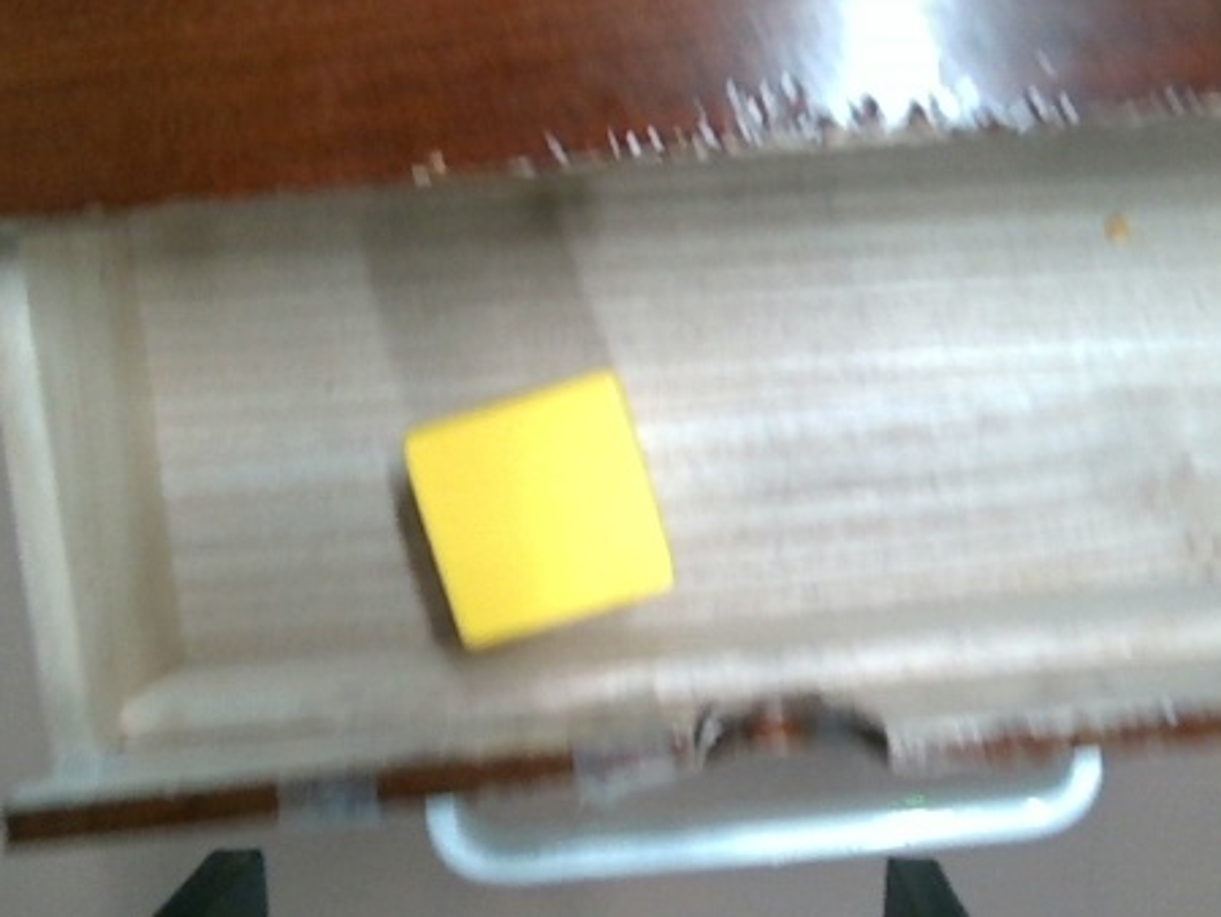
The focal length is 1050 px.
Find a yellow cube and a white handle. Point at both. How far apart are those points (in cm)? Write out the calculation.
Yellow cube: pixel (530, 484), depth ≈ 22.9 cm
White handle: pixel (1032, 801), depth ≈ 26.1 cm
Gap across the image ≈ 14.4 cm
Depth gap = 26.1 - 22.9 = 3.2 cm
Distance = √(gap across the image² + depth gap²) = √(14.4² + 3.2²) = 14.8 cm
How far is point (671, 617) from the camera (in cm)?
28.2
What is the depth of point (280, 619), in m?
0.28
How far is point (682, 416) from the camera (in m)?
0.28
